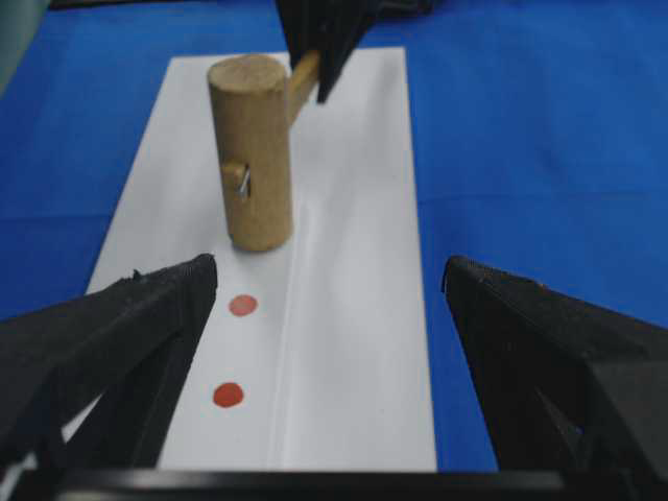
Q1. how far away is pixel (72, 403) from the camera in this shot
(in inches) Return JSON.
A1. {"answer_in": 3.7}

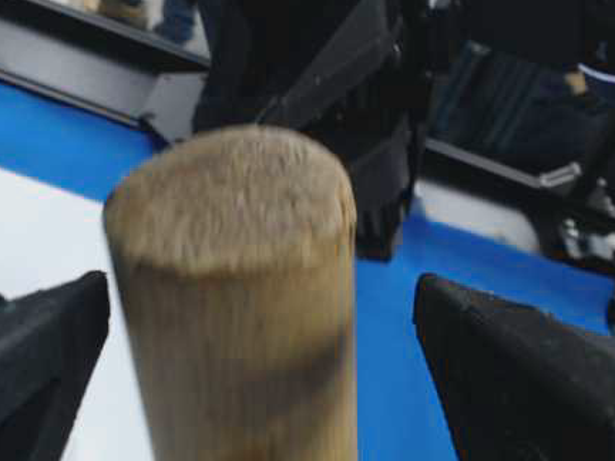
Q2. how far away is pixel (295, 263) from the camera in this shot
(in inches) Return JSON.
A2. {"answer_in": 5.1}

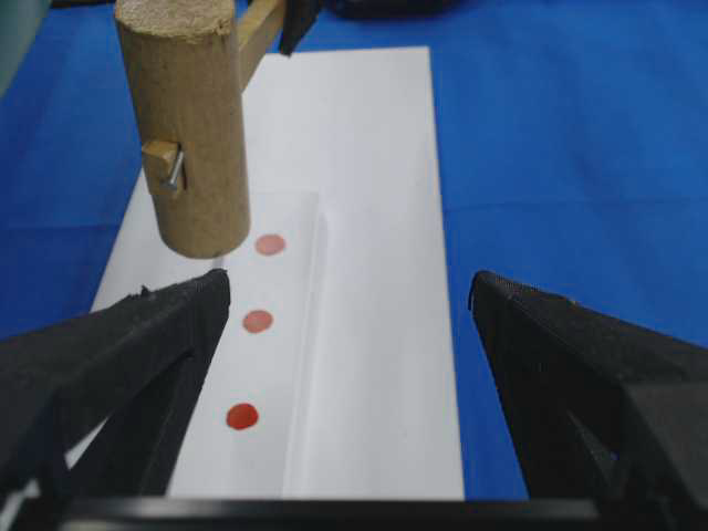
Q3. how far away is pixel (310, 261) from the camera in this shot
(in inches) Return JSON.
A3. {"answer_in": 16.5}

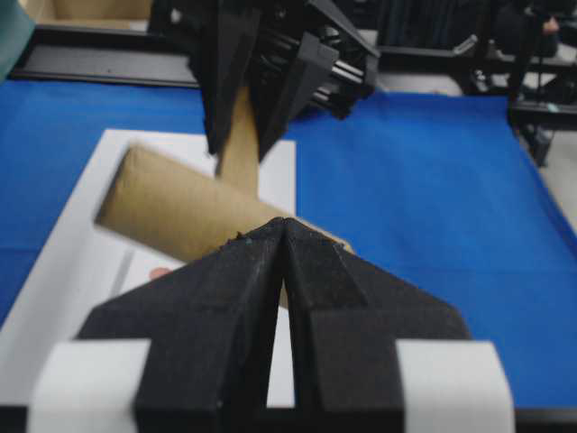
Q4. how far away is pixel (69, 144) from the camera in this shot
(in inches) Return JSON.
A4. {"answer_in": 25.0}

